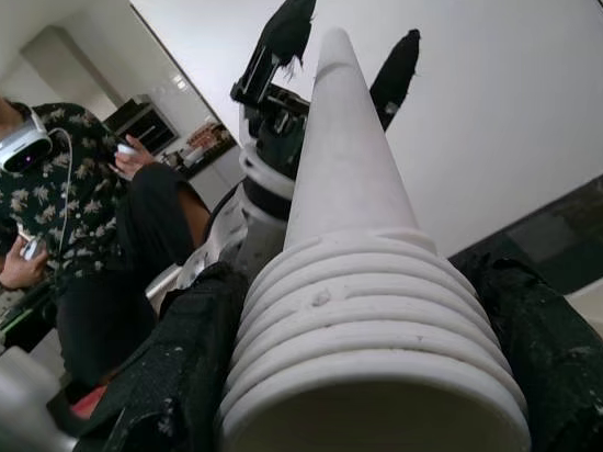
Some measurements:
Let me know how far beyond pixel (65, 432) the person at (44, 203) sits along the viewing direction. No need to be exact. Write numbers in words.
eight hundred eighty-one millimetres
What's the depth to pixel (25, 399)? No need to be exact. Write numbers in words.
three hundred twenty-one millimetres
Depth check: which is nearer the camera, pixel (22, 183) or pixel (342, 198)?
pixel (342, 198)
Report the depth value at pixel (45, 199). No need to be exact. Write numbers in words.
one thousand two hundred seven millimetres
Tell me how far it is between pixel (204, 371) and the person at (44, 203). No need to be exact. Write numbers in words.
one thousand three hundred twenty-four millimetres
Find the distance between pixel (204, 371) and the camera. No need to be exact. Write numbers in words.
sixty-seven millimetres
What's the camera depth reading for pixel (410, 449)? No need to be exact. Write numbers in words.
sixty-eight millimetres
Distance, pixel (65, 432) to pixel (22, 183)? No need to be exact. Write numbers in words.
one thousand sixty-nine millimetres
